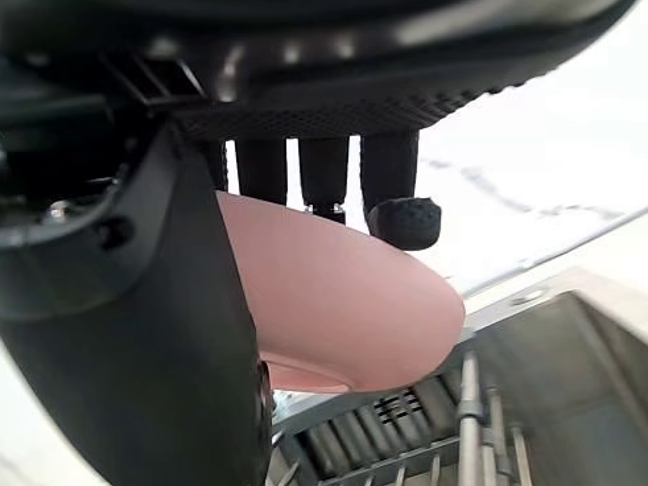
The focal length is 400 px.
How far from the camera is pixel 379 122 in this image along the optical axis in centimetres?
7.7

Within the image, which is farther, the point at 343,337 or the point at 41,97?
the point at 343,337

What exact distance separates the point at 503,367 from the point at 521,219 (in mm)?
198

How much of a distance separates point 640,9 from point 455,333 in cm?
43.7

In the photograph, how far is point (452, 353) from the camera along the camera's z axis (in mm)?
290

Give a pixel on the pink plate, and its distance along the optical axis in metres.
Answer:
[351, 303], 0.095 metres

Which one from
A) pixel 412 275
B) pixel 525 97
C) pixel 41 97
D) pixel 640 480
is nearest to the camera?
pixel 41 97

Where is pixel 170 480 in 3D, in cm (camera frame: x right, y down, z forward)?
(-2.6, 3.9, 6.5)

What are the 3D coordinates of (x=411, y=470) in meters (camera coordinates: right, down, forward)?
(0.061, 0.162, 0.290)

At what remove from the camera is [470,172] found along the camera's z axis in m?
0.437

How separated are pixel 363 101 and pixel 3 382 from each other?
0.898 m

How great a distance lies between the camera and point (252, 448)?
7.5cm

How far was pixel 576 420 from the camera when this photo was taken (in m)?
0.268

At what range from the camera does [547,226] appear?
1.375 feet

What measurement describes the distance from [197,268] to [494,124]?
0.435 meters

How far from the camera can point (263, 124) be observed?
0.235 ft

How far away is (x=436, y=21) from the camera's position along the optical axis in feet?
0.155

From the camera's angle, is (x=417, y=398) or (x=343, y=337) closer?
(x=343, y=337)
